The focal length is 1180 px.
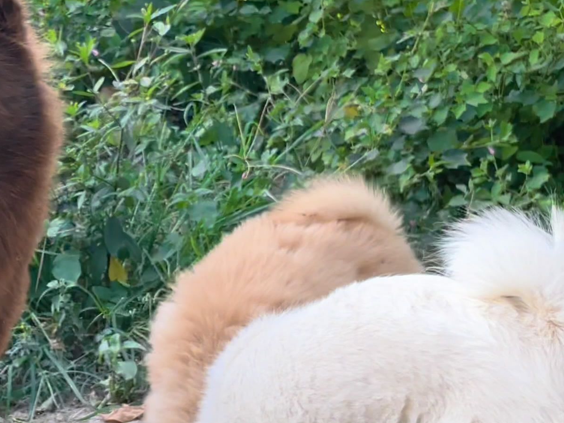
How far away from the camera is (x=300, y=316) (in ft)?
9.12

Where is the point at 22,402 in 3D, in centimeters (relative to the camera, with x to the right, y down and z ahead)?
(-102, 76, 455)

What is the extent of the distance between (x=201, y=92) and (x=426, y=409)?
163 inches

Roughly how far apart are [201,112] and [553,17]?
5.68ft

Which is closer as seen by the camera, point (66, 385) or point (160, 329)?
point (160, 329)

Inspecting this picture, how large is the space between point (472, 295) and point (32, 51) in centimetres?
141

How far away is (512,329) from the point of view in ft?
8.17

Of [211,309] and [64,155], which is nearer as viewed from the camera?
[211,309]

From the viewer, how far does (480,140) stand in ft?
18.2

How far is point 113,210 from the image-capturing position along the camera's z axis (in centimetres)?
495

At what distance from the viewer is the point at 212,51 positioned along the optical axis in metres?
6.22

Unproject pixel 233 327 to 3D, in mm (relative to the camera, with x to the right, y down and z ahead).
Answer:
(-133, 314, 3196)

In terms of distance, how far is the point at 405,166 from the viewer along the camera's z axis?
5.32m

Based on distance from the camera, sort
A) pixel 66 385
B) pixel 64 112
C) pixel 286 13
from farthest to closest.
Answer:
pixel 286 13 → pixel 66 385 → pixel 64 112

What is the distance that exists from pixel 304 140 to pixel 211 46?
5.01 ft

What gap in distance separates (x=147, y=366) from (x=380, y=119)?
2079 mm

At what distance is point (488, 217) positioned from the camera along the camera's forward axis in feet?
8.79

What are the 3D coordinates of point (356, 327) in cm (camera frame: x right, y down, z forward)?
(16, 25, 262)

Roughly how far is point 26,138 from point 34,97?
0.12 m

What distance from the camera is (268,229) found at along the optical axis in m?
3.62

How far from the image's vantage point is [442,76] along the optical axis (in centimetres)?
572

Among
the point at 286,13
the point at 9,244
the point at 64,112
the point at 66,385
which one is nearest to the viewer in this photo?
the point at 9,244

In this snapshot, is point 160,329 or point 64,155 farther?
point 64,155
